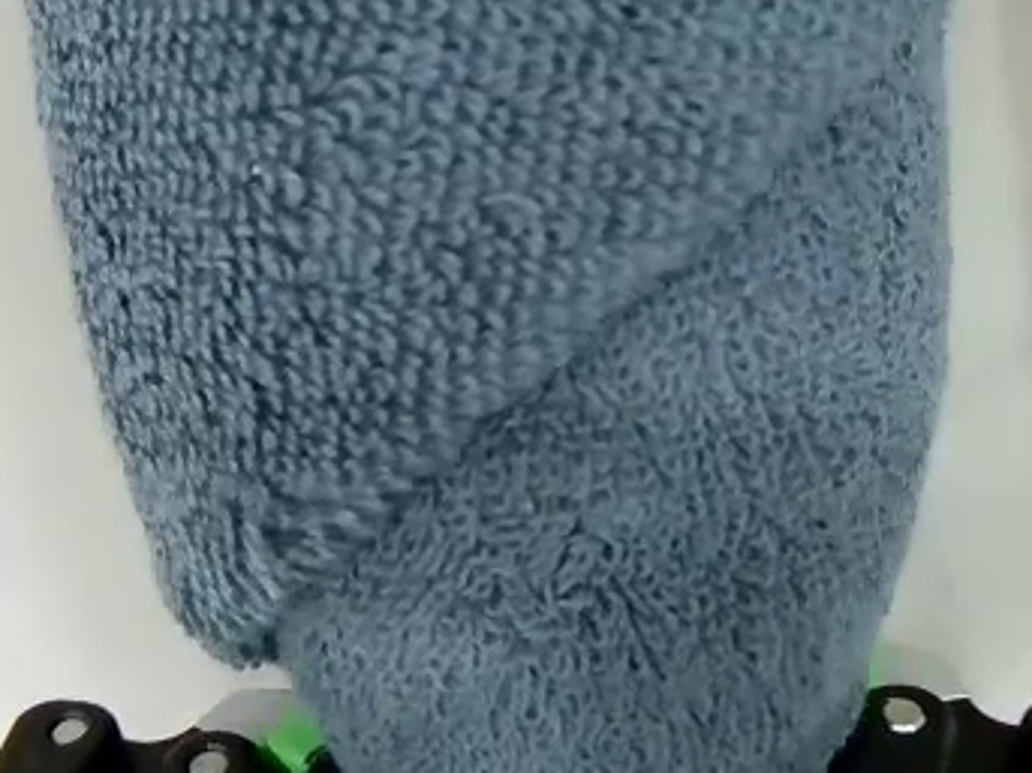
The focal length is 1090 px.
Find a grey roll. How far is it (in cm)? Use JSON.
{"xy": [516, 272], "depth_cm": 7.4}
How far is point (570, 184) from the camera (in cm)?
7.3
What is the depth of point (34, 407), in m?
0.147
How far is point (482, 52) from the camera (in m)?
0.070
